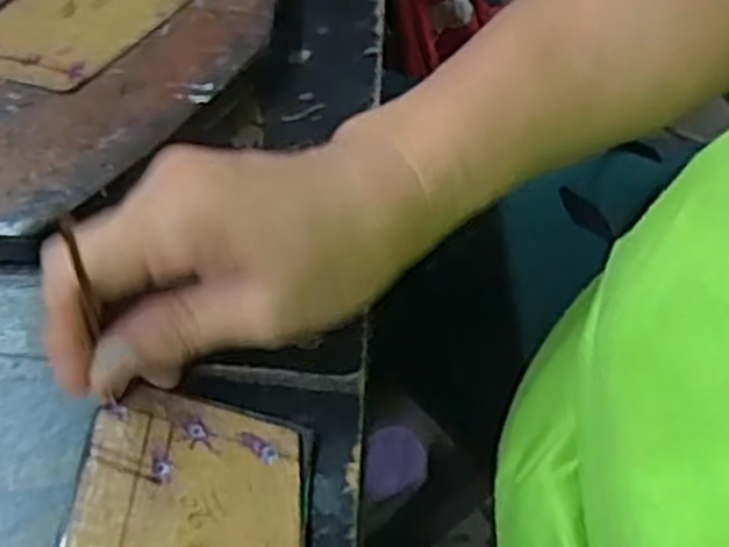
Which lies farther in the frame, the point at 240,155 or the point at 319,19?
the point at 319,19

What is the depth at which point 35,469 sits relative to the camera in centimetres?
30.1

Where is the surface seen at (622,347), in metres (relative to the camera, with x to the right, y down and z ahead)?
(0.075, 0.021, 0.276)

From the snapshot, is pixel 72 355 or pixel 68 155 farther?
pixel 68 155

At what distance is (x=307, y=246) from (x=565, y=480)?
140 mm

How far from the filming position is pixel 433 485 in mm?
930

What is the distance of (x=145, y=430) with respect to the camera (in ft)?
1.005

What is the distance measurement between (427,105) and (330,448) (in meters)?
0.122

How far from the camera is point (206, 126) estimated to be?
37.3 cm

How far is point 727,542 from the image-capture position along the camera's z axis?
239 mm

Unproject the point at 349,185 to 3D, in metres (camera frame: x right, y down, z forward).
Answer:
(-0.005, -0.028, 0.285)

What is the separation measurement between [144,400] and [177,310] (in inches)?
2.01

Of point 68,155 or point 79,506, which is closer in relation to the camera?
point 79,506

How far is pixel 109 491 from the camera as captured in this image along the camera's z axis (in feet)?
0.973

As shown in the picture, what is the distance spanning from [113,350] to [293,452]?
0.069m

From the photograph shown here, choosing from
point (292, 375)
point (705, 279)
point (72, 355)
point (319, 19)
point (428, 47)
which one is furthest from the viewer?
point (428, 47)

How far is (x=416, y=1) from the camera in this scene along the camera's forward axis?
78.0cm

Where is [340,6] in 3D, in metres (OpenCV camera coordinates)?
(-0.011, -0.122, 0.409)

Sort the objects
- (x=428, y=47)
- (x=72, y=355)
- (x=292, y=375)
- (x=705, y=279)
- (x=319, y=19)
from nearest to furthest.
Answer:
1. (x=705, y=279)
2. (x=72, y=355)
3. (x=292, y=375)
4. (x=319, y=19)
5. (x=428, y=47)

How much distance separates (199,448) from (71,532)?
1.90 inches

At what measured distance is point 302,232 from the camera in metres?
0.274

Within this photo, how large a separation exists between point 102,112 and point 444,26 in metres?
0.497

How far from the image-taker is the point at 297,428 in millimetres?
309
